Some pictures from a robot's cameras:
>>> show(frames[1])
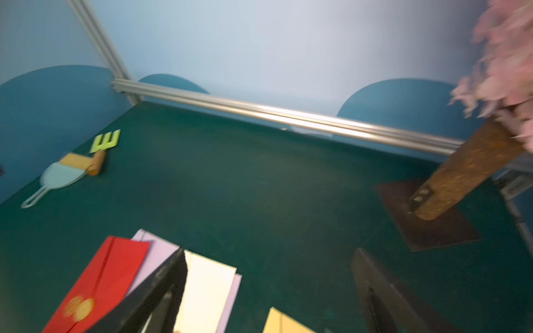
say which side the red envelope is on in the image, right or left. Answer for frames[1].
left
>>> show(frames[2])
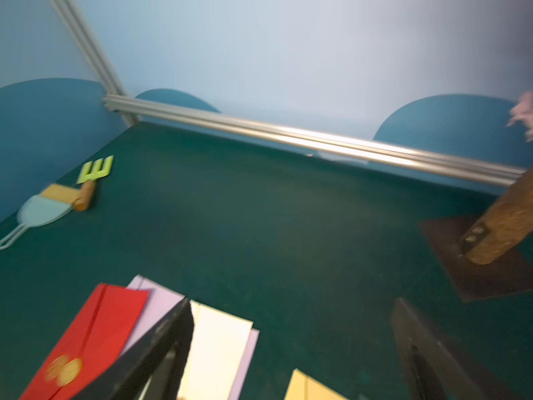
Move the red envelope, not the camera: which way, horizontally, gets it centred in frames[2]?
right
